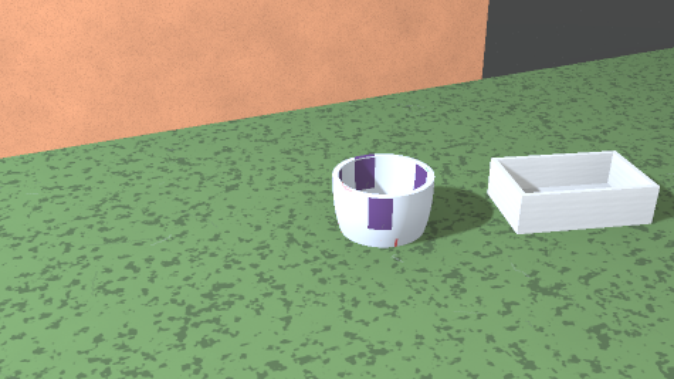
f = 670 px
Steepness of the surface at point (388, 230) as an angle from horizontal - 81 deg
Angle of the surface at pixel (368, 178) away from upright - 5 deg
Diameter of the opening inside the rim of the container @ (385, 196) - 0.045 meters
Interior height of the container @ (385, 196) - 0.027 meters
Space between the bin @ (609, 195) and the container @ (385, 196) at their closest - 0.041 meters
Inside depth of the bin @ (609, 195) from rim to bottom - 0.019 meters
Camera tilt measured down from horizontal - 26 deg
